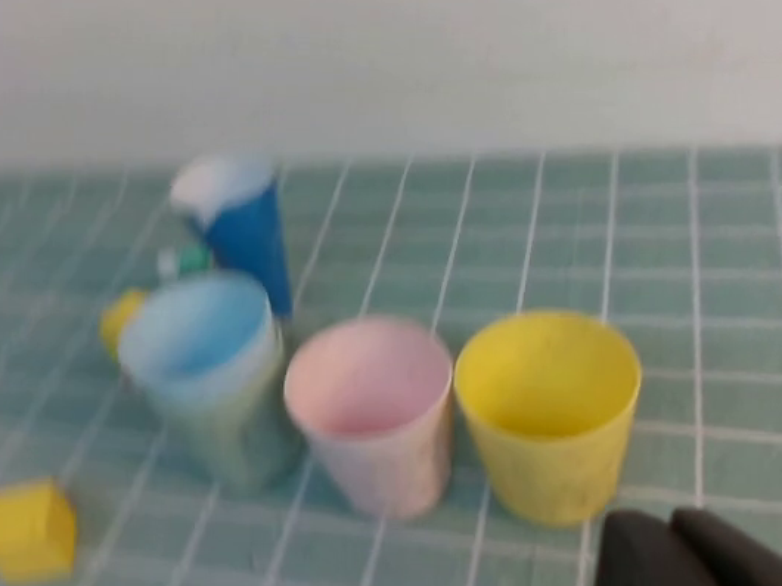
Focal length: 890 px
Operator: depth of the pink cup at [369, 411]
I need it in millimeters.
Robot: The depth is 451 millimeters.
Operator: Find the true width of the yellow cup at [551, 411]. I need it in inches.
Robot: Probably around 2.8 inches.
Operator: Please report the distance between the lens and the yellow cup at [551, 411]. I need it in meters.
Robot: The depth is 0.434 meters.
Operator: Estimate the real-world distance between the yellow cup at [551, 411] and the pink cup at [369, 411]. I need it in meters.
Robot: Close to 0.088 meters.
